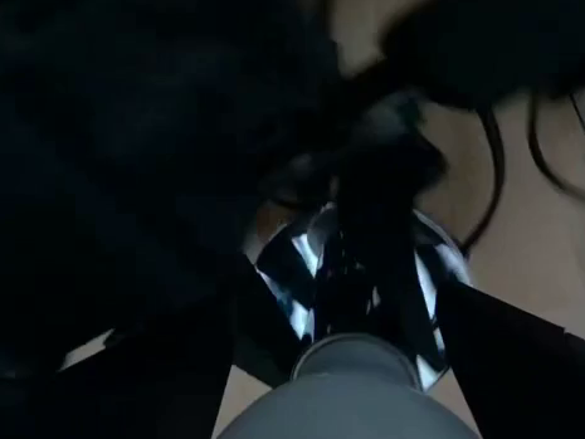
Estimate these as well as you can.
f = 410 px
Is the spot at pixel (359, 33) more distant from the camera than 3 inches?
yes
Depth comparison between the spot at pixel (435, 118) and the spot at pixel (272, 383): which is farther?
the spot at pixel (435, 118)
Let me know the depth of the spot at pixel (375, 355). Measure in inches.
4.2 inches
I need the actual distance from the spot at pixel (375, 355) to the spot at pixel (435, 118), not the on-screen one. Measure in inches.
4.2 inches
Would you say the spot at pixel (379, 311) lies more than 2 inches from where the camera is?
yes
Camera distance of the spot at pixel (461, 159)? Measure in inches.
6.7 inches
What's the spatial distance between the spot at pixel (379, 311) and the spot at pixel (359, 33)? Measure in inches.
4.4 inches
